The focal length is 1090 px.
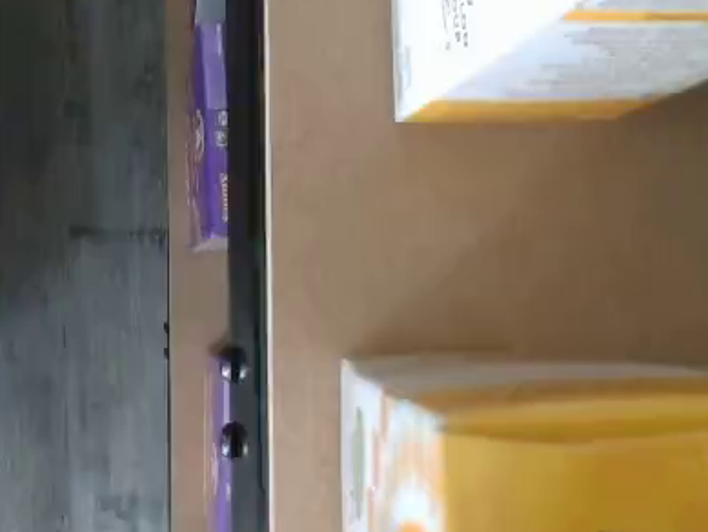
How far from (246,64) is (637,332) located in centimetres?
11.5

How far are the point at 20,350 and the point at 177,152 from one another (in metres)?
0.222

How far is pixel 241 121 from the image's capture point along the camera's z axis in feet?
0.939

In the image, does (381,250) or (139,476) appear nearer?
(381,250)

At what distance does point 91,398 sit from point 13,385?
0.222ft

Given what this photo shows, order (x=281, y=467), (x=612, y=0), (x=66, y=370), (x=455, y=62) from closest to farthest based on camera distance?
(x=612, y=0), (x=455, y=62), (x=281, y=467), (x=66, y=370)

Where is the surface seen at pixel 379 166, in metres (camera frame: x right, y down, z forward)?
(0.006, -0.023, 0.249)

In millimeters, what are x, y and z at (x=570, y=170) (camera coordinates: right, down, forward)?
(50, -22, 258)

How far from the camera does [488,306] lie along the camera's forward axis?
0.829 ft

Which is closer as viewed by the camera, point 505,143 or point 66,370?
point 505,143

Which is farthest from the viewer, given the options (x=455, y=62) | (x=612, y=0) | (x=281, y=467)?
(x=281, y=467)

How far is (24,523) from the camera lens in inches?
36.79

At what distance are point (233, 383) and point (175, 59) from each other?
0.662 metres

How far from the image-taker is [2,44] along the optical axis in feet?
3.110

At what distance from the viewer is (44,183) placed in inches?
37.41

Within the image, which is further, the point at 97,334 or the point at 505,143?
the point at 97,334

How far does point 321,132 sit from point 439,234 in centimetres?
3.6

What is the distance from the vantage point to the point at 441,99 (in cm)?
22.2

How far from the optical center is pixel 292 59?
247mm

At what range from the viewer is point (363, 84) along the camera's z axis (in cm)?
24.9

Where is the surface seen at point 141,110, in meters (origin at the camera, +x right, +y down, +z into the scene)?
(-0.191, -0.139, 0.970)

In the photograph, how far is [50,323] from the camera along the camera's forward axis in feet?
3.105

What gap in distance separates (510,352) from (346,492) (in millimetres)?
49
